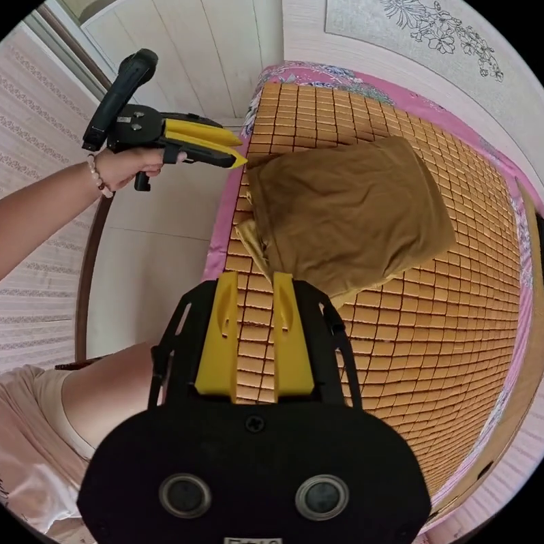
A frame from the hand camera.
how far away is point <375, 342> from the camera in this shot 0.253 metres
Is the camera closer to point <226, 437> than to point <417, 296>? yep
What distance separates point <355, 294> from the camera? 0.262 metres
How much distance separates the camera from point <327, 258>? 0.238 metres
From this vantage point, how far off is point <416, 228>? 0.236 metres
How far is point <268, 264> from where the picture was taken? 0.249 metres
